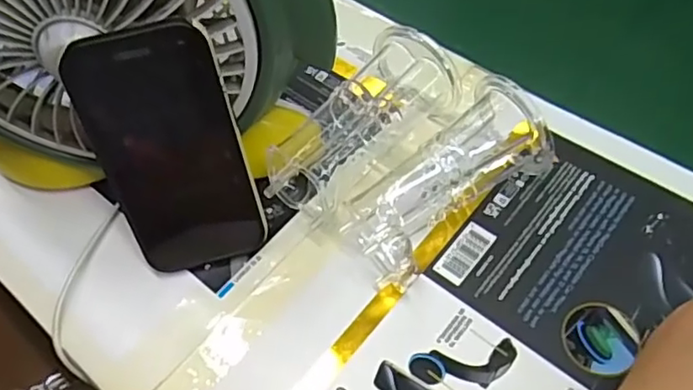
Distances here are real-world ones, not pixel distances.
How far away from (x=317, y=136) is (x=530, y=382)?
0.642 feet

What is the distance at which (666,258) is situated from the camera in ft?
1.230

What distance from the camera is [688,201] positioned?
0.397m

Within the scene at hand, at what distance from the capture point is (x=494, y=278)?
38.0cm

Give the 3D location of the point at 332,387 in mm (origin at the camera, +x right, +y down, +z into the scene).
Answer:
(-8, 108, 348)

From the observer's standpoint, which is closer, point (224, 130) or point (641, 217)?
point (224, 130)

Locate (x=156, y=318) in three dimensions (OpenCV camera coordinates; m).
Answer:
(-0.116, 0.076, 0.382)

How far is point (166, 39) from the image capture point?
313 mm

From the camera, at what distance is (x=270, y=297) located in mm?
383

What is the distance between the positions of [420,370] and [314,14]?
210 millimetres

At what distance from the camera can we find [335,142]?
1.319ft

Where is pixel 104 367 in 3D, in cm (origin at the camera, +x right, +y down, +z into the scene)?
(-14.2, 10.2, 36.7)

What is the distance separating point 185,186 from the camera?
358 millimetres

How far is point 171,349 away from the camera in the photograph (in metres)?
0.371

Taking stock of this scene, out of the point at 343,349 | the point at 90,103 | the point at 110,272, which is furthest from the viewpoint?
the point at 110,272

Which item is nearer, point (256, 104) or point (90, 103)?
point (90, 103)

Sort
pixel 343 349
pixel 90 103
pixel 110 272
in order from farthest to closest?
pixel 110 272
pixel 343 349
pixel 90 103

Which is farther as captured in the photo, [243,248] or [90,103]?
[243,248]

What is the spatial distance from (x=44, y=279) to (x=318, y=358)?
184 mm

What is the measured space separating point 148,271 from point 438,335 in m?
0.186

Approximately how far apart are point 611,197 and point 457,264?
112 millimetres

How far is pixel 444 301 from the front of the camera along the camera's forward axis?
373mm

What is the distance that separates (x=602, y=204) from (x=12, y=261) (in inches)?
15.11
